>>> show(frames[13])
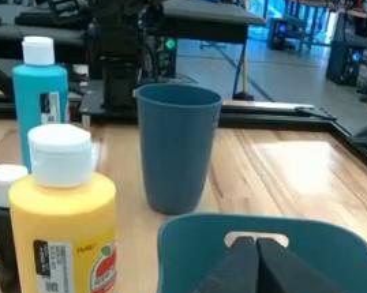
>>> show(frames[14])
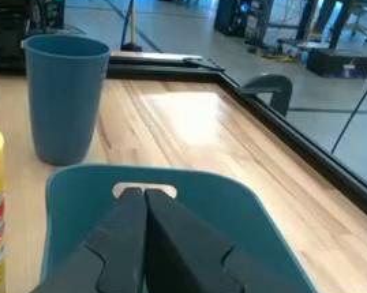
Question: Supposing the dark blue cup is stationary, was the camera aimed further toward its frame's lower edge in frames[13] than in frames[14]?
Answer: no

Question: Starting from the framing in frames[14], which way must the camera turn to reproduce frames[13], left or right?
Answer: left

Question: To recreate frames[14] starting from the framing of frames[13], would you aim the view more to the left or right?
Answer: right

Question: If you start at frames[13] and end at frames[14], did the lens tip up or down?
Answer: down

